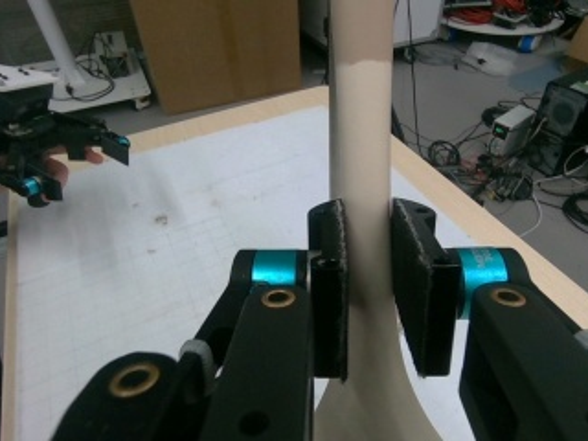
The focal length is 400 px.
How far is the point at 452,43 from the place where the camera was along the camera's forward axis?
2.616 m

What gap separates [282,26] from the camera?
6.432 feet

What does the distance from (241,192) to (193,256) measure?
0.127m

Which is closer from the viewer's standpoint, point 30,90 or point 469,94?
point 30,90

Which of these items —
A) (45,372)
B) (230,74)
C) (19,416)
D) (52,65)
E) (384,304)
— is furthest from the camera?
(52,65)

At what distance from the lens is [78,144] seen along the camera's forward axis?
0.455 meters

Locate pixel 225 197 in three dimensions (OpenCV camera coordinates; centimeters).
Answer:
(-9.5, -3.2, 56.9)

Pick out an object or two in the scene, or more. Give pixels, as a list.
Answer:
- handle [361, 138]

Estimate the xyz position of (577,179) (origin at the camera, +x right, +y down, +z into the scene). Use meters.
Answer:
(1.159, -0.169, 1.532)

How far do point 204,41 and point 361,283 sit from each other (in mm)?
2033

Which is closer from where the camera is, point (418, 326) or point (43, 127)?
point (418, 326)

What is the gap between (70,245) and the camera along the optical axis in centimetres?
52.1

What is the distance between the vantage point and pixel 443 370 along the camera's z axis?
0.259ft

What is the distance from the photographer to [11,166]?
39.6 centimetres

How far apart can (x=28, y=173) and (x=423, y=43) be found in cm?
270.0

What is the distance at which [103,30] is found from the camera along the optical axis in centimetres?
228.2

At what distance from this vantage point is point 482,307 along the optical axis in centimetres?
6.1

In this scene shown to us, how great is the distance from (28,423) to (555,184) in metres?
1.772
